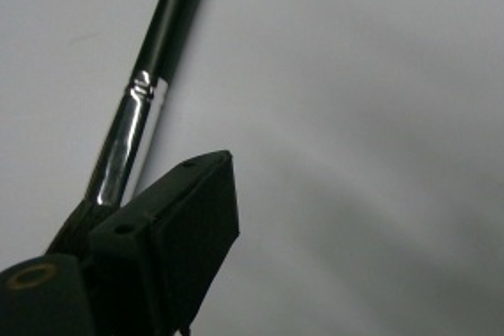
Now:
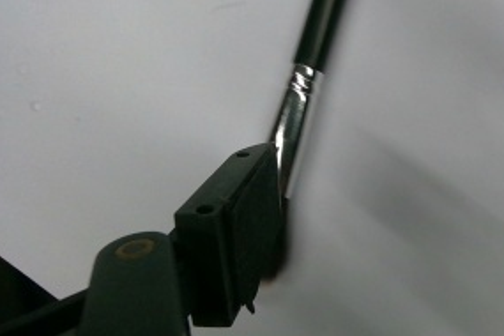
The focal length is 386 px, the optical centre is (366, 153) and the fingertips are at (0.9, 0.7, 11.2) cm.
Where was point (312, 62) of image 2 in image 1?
[151, 68]
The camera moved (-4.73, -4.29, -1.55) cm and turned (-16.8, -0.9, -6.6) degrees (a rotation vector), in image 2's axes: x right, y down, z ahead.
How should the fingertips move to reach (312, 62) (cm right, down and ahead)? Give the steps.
Same point in image 1: (151, 68)
Lens distortion: small
Corrected for the turn = (151, 68) rotated by (16.8, 0.9, 6.6) degrees = (151, -90)
Shift in x = 151 − 312 = -161 px
Pixels from centre = 151 − 366 = -215 px
Depth = (focal length × move right − pixels from centre × move ahead) / shift = (386 × (-4.73) − (-215) × (-1.55)) / (-161) = (-1825.78 − 333.25) / (-161) = -2159.03 / (-161) = 13.4 cm
Right of the camera = (x − centre x) × depth / focal length = (312 − 366) × 13.4 / 386 = -1.9 cm
Down from the camera = (y − centre y) × depth / focal length = (62 − 153) × 13.4 / 386 = -3.2 cm
From the fingertips = (right, down, depth) − fingertips = (-1.9, -3.2, 13.4) − (0.9, 0.7, 11.2) = (-2.8, -3.9, 2.2) cm
Between the fingers? no
